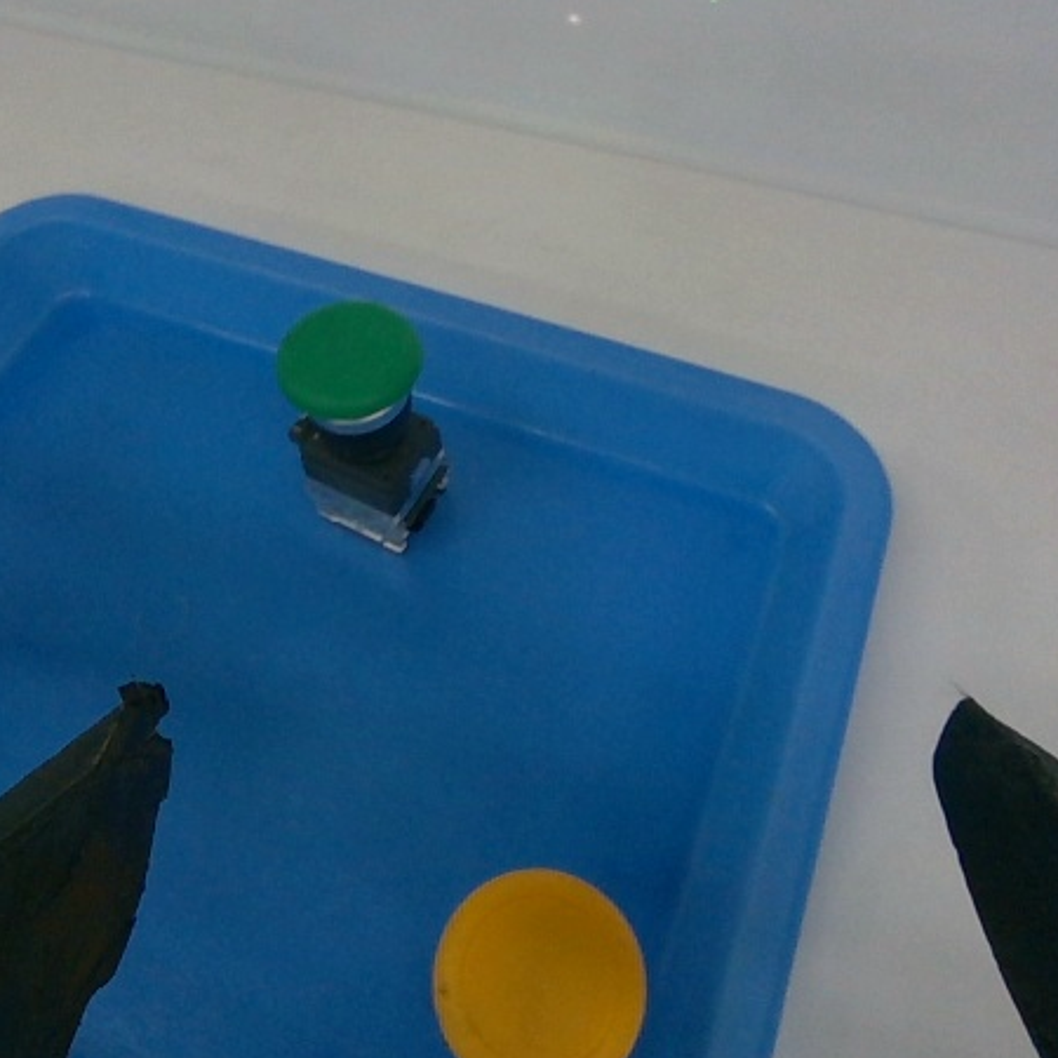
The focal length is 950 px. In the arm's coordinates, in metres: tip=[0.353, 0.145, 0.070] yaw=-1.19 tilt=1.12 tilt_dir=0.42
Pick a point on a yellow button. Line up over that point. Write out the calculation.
Yellow button: pixel (539, 967)
Where the gripper would land: (547, 912)
Error right in the picture ≈ -0.001 m
Error up in the picture ≈ -0.009 m
Picture right, in the arm's axes = (cos(yaw), sin(yaw)) = (cos(-1.19), sin(-1.19)) = (0.372, -0.928)
Picture up, in the arm's axes = (-sin(yaw), cos(yaw)) = (0.928, 0.372)
Move = error right · picture right + error up · picture up = -0.001 · (0.372, -0.928) + (-0.009) · (0.928, 0.372) = (-0.009, -0.002) m
New position = tip + move = (0.353, 0.145) + (-0.009, -0.002) = (0.344, 0.143) m
Length of the move = √((-0.009)² + (-0.002)²) = 0.009 m
Lined up already (within 0.02 m)? 0.009 < 0.02, so yes
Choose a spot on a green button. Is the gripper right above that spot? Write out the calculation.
Green button: pixel (349, 360)
Where the gripper would land: (547, 912)
Error right in the picture ≈ -0.049 m
Error up in the picture ≈ 0.134 m
Picture right, in the arm's axes = (cos(yaw), sin(yaw)) = (cos(-1.19), sin(-1.19)) = (0.372, -0.928)
Picture up, in the arm's axes = (-sin(yaw), cos(yaw)) = (0.928, 0.372)
Move = error right · picture right + error up · picture up = -0.049 · (0.372, -0.928) + 0.134 · (0.928, 0.372) = (0.106, 0.095) m
New position = tip + move = (0.353, 0.145) + (0.106, 0.095) = (0.459, 0.240) m
Length of the move = √(0.106² + 0.095²) = 0.142 m
Lined up (within 0.02 m)? 0.142 ≥ 0.02, so no
